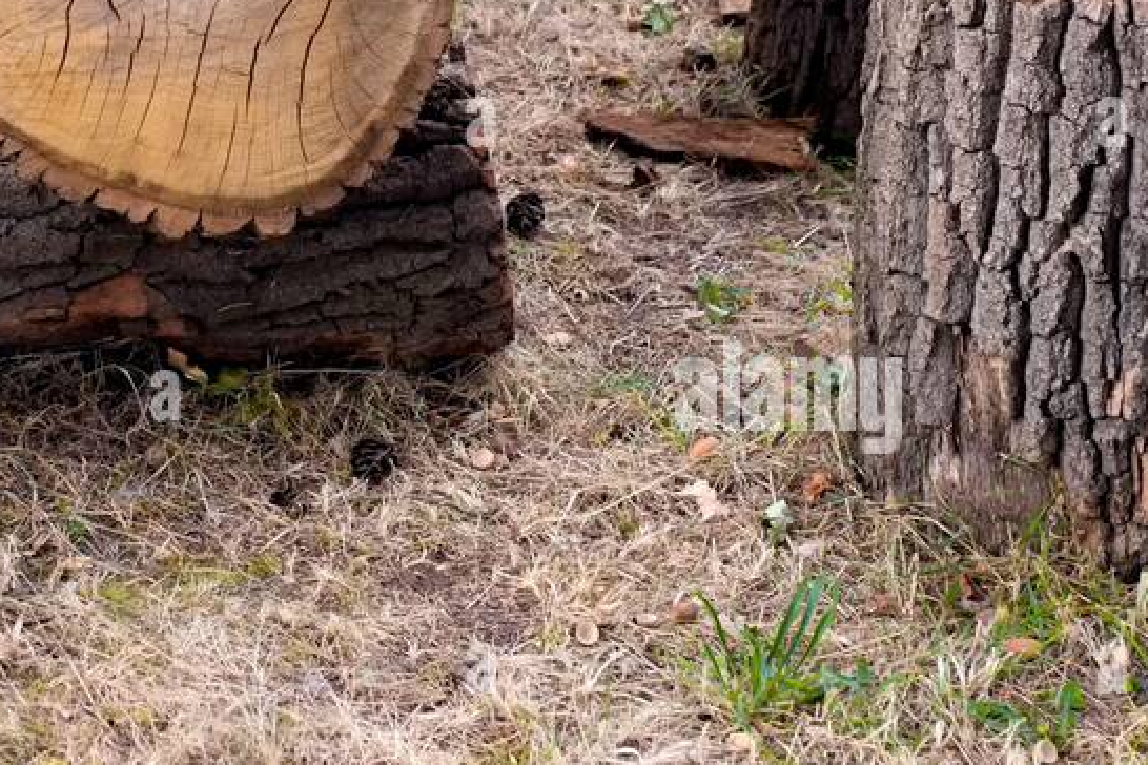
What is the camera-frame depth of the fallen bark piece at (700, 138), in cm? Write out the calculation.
Edges: (586, 134), (813, 150)
Real size across the view ~ 38.6 cm
Size in pixels = sqrt((813 - 586)**2 + (150 - 134)**2) = 228 px
Focal length ~ 2930 px
Depth = focal length * real size / size in pixels = 2930 * 38.6 / 228 = 496.0 cm
